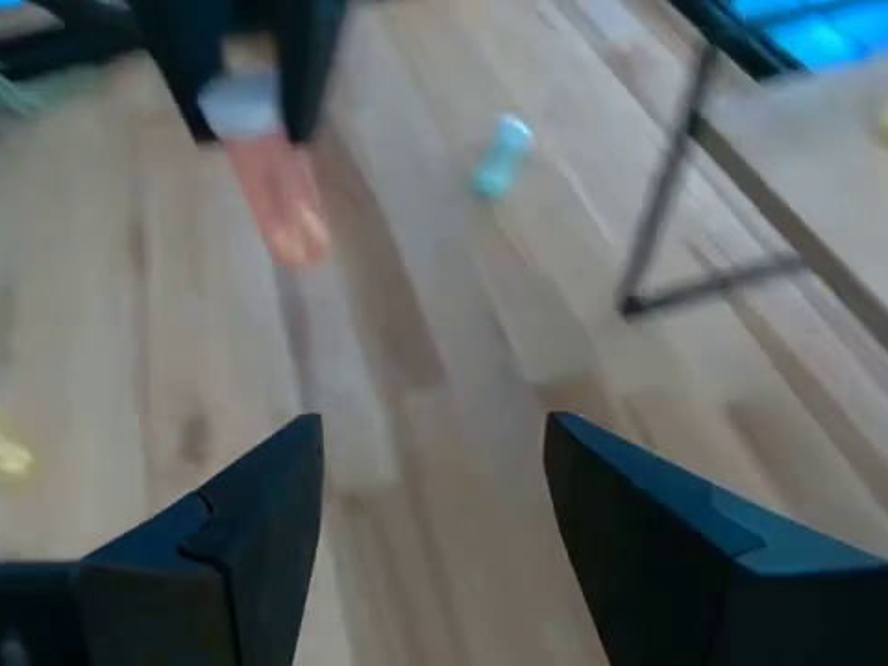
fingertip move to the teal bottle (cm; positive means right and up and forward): (+7, +2, +36)
